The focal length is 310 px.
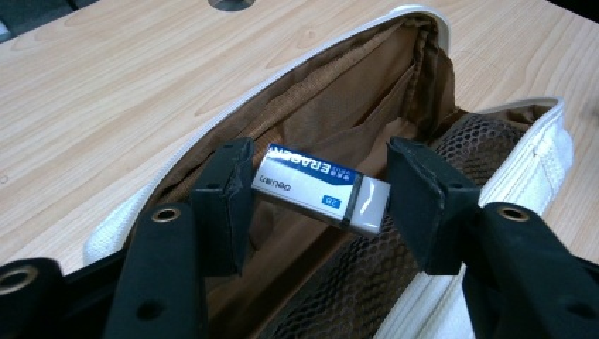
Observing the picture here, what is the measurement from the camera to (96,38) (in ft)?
0.90

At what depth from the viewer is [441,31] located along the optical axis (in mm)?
171

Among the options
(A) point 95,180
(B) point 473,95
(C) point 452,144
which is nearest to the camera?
(C) point 452,144

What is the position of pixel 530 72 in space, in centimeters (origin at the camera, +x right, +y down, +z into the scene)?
(21.6, -9.1, 28.5)

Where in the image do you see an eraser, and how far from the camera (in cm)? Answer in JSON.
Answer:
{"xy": [321, 189], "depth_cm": 9.0}

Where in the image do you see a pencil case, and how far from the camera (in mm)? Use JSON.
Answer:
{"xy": [495, 184], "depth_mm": 116}

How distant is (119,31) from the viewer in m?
0.28

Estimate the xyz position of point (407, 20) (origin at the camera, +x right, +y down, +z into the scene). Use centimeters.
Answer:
(5.4, -7.5, 15.4)

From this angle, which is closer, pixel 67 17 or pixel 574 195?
pixel 574 195

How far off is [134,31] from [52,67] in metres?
0.07

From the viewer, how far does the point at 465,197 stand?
0.241 feet

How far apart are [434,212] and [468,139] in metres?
0.10

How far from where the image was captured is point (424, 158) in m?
0.09

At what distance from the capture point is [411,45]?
0.18 meters

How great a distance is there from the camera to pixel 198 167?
93mm

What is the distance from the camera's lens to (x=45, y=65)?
25.5 centimetres

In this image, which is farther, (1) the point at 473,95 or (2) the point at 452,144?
(1) the point at 473,95

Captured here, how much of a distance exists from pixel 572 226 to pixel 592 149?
0.264 feet

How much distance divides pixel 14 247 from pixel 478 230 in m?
0.24
